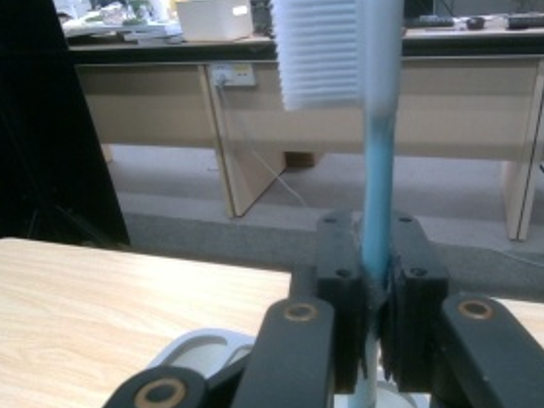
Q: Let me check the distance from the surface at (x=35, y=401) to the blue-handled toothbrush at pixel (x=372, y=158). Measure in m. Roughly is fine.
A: 0.41
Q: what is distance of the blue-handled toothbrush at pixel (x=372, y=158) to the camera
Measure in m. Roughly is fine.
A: 0.08
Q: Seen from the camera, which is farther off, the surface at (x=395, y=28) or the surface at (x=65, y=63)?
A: surface at (x=65, y=63)
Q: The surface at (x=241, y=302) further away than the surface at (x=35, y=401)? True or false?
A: true
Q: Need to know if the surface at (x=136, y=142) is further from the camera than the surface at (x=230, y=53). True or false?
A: true
